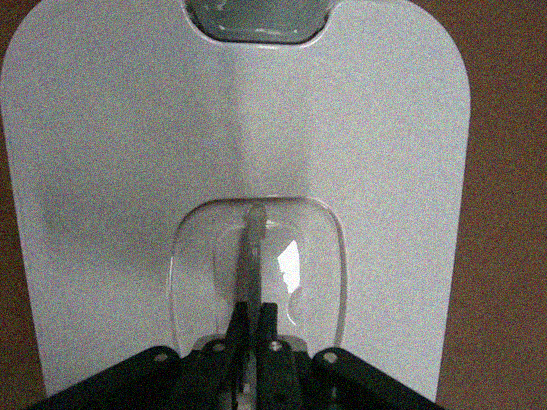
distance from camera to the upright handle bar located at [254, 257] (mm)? 169 mm
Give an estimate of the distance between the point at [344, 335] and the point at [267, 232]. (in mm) 82 mm
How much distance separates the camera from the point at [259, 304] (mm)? 158 mm
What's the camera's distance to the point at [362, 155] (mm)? 173 mm
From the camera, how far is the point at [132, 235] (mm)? 165 mm
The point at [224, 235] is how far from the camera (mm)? 174 mm
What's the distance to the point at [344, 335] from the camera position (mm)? 199 mm
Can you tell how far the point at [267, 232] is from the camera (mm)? 175 mm
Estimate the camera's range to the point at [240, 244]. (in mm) 176 mm
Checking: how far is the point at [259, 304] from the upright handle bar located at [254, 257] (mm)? 24 mm
